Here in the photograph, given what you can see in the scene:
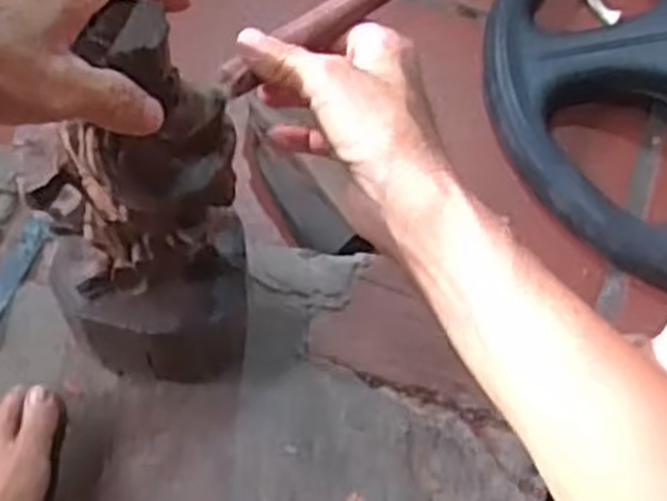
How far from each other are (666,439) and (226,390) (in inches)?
15.92

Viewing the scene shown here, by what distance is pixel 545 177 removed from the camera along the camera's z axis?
83.1 cm

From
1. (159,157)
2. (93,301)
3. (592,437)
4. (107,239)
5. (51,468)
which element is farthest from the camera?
(51,468)

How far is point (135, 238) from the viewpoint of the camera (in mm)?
513

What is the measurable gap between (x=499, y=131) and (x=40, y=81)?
593mm

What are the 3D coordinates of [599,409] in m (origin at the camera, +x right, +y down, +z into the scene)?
(0.093, 0.056, 0.337)

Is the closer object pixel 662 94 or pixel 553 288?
pixel 553 288

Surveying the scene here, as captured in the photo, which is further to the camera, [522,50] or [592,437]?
[522,50]

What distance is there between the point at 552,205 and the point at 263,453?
341 millimetres

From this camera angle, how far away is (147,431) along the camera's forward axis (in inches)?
26.45

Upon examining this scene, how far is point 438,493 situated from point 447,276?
1.108 ft

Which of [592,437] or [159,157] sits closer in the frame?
[592,437]

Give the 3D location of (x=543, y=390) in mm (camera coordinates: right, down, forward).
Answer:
(76, 51, 347)

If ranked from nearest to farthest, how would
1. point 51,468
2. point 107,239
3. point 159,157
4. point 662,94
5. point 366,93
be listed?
point 366,93 < point 159,157 < point 107,239 < point 51,468 < point 662,94

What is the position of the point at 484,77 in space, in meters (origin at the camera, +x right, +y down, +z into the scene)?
(0.140, -0.161, 0.881)

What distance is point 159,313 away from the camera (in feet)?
1.883

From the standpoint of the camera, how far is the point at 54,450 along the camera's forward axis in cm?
66.3

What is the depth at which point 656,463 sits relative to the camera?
0.323 m

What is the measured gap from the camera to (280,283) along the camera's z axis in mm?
710

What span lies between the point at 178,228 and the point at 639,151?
517 millimetres

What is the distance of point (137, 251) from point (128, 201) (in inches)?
3.46

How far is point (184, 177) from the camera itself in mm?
442

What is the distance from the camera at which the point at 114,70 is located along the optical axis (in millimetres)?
370
